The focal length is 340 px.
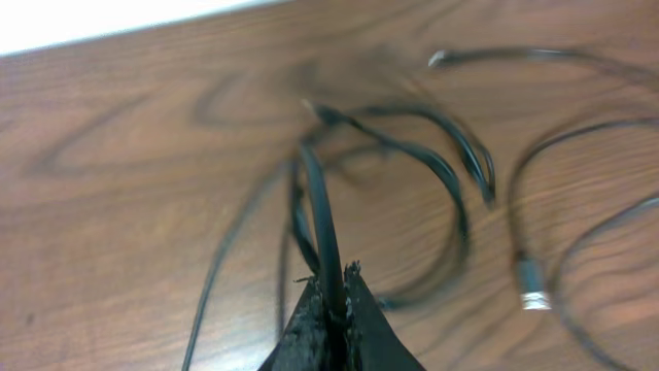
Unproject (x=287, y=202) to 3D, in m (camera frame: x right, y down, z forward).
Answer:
(-0.033, 0.016, 0.284)

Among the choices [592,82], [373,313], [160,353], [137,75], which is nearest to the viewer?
[373,313]

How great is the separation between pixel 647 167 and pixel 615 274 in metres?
0.105

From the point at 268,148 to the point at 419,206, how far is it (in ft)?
0.459

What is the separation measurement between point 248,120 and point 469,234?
215 mm

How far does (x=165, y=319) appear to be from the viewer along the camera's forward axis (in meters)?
0.265

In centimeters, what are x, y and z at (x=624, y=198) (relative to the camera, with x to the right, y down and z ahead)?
(26.9, 1.3, 29.9)

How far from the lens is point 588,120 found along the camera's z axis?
1.012ft

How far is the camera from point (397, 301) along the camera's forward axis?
0.276m

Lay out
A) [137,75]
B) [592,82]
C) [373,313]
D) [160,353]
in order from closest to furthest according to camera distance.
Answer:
[373,313], [160,353], [137,75], [592,82]

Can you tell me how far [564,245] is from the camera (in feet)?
0.952

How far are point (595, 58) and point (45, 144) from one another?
50.5cm

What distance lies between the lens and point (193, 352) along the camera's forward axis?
0.863ft

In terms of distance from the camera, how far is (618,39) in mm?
323

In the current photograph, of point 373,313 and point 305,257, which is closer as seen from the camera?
point 373,313

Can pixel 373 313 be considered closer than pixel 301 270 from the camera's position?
Yes

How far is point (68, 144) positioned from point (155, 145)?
7.3 centimetres

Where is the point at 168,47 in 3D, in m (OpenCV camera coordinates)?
(-0.141, -0.122, 0.297)

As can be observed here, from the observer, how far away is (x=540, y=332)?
0.914 ft

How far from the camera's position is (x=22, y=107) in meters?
0.281

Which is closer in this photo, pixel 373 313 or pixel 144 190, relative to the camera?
pixel 373 313

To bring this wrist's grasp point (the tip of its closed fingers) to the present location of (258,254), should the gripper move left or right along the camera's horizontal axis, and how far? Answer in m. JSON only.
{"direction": "left", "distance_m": 0.056}

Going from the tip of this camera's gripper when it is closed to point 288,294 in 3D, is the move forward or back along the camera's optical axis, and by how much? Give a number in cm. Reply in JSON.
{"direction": "forward", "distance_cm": 17.8}

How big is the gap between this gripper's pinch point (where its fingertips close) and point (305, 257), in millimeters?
186

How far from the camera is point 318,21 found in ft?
1.013

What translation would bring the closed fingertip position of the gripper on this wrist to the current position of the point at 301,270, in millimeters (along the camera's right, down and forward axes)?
(-21, 37, 181)

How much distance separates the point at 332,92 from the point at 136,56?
0.578ft
